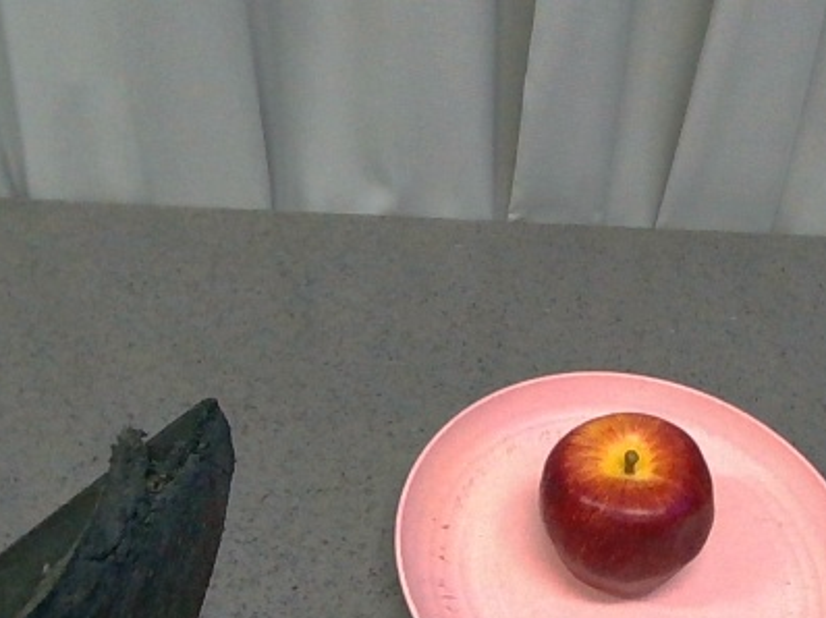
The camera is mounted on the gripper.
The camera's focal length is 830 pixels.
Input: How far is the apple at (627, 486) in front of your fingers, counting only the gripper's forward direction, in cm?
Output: 19.0 cm ahead.
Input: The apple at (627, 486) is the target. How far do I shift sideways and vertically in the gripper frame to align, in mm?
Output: The gripper should go 50 mm to the right and 196 mm down.
